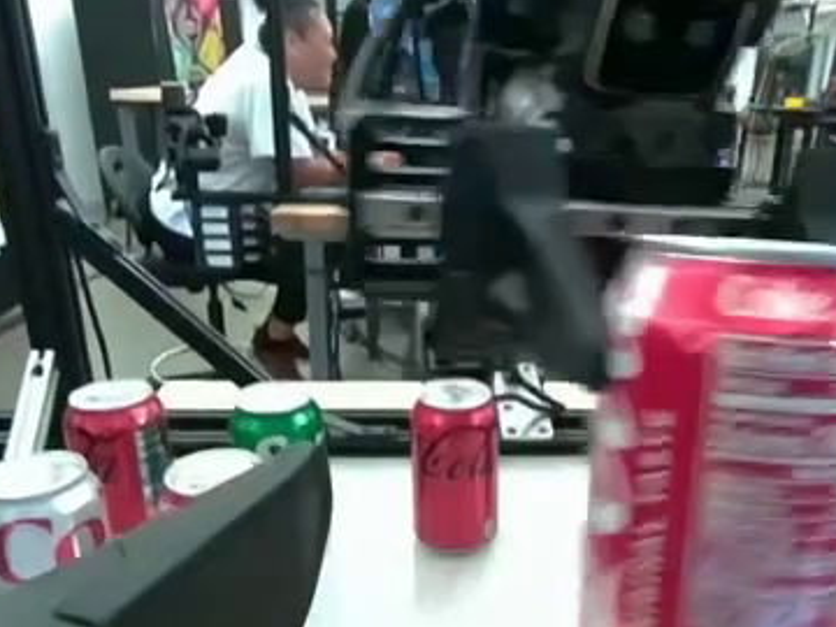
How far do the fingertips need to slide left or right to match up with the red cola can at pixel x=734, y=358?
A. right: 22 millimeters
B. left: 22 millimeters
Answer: A.
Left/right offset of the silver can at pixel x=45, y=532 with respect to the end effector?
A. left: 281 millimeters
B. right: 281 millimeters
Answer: A.
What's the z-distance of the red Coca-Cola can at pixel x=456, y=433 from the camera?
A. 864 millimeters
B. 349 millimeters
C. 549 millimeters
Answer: C.
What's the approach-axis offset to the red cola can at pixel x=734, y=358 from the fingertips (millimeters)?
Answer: 18 millimeters.
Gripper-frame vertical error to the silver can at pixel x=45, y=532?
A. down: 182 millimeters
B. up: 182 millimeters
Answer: A.
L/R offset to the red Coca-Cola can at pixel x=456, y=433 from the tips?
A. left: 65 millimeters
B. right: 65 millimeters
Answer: A.
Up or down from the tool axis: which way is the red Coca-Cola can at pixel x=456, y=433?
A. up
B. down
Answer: B.
